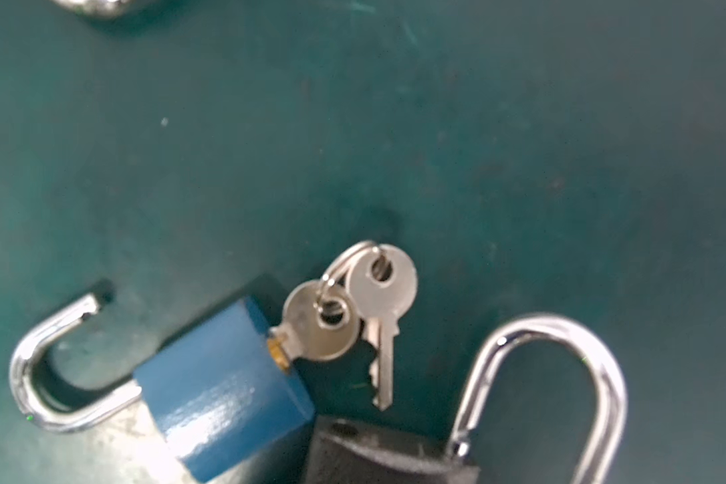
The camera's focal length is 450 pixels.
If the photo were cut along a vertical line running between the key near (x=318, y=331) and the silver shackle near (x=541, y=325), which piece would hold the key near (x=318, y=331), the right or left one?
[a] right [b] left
b
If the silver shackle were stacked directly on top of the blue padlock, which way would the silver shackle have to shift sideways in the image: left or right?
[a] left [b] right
a
